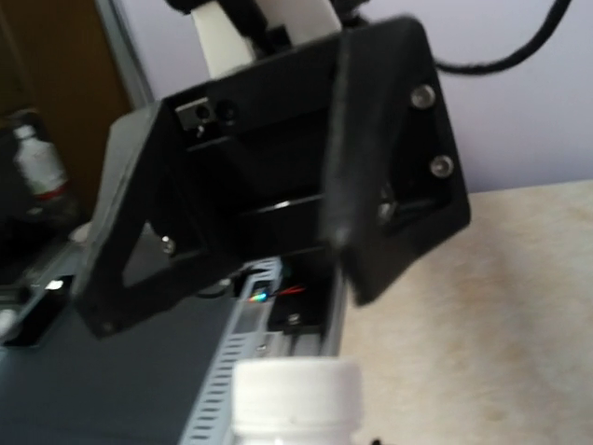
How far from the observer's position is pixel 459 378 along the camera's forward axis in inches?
15.72

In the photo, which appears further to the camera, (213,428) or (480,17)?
(480,17)

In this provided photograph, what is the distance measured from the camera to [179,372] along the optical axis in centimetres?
48.5

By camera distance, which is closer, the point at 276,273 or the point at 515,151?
the point at 276,273

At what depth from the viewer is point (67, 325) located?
0.612 m

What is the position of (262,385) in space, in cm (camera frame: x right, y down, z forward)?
(-0.6, 2.9, 8.1)

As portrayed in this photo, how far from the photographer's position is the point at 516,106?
64.3 centimetres

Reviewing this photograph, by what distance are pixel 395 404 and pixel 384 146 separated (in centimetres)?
35.1

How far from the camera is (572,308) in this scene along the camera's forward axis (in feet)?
1.414

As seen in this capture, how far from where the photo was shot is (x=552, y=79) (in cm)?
61.3

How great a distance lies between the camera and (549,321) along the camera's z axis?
0.426 metres

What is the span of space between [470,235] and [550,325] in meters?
0.183

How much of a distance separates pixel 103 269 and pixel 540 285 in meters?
0.478

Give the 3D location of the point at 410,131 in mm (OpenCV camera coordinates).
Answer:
(31, -25, 126)

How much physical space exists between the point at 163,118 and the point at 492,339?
15.32 inches

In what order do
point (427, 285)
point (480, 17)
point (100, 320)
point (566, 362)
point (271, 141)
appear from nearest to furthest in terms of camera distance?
point (100, 320), point (271, 141), point (566, 362), point (427, 285), point (480, 17)

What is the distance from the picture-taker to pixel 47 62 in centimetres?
75.4

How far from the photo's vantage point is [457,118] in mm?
667

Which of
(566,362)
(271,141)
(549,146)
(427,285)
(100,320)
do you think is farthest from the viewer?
(549,146)

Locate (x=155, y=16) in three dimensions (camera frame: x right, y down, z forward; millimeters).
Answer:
(-216, -316, 679)

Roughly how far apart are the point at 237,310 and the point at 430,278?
0.749ft

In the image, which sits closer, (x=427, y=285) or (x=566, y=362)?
(x=566, y=362)

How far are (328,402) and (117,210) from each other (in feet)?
0.246
